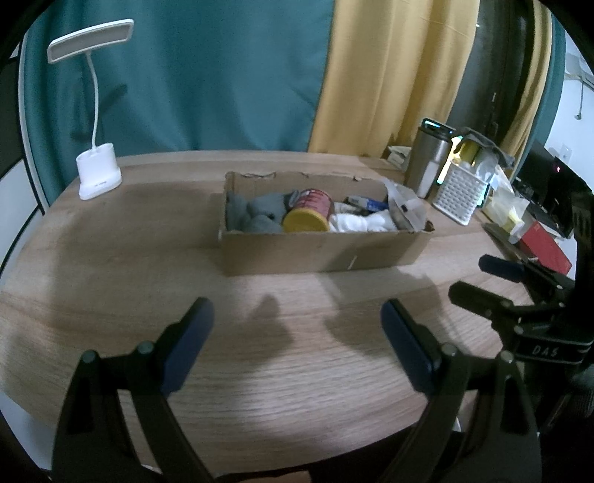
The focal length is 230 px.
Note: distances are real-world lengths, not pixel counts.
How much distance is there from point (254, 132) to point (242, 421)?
54.9 centimetres

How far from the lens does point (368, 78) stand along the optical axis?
1.385ft

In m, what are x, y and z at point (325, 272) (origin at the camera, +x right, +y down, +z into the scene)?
(0.035, 0.039, 0.271)

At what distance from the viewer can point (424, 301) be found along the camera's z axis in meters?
0.254

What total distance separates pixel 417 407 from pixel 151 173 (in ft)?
1.871

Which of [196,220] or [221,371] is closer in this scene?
[221,371]

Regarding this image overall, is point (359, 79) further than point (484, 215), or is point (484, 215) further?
point (484, 215)

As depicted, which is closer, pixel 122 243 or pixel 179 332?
pixel 179 332

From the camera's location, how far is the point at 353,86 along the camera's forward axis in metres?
0.441

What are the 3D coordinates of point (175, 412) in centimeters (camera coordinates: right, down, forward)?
(-10.0, 14.3, 12.9)

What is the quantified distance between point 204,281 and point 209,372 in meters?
0.103

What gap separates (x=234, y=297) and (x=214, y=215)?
5.78 inches

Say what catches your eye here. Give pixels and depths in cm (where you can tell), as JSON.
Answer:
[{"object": "yellow lid", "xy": [308, 216], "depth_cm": 25.7}, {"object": "wooden tabletop", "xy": [111, 260], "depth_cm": 22.6}, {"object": "white desk lamp", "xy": [98, 171]}, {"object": "cardboard box", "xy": [319, 256], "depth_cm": 24.3}]

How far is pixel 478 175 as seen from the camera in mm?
345

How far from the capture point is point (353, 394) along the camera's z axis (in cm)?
16.6

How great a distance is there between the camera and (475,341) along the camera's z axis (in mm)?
208

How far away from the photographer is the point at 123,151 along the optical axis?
1.406 feet

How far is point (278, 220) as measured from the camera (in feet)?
0.889
